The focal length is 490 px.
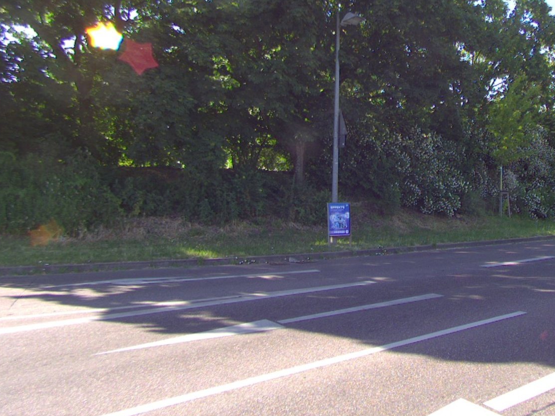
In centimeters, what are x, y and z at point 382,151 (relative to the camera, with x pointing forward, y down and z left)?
(2001, -227, -434)

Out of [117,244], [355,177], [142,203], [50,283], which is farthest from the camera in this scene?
[355,177]

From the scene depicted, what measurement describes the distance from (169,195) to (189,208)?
66 centimetres

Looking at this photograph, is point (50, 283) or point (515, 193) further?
point (515, 193)

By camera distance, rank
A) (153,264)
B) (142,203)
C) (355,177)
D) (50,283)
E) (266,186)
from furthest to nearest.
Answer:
(355,177), (266,186), (142,203), (153,264), (50,283)

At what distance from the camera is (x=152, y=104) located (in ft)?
40.1

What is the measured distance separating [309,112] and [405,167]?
6.72 metres

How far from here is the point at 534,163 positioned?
24428 millimetres

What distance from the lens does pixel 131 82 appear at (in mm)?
12178

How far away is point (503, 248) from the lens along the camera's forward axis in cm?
1382

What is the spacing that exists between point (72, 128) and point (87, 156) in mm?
1028

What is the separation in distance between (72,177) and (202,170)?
3.26 m

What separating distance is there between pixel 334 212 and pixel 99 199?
241 inches

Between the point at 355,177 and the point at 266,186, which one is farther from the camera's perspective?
the point at 355,177

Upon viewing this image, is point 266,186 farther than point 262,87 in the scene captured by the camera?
Yes

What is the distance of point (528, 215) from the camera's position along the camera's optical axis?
2193cm

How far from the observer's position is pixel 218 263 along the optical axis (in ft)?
37.1

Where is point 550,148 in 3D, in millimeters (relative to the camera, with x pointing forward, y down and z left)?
(25926, -3193, -15325)

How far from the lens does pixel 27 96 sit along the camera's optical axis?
16.6 metres

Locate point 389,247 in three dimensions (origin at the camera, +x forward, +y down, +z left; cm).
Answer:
(1334, 103, -311)

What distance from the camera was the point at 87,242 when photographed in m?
12.6

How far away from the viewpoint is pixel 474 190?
825 inches

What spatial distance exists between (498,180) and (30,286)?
2146 centimetres
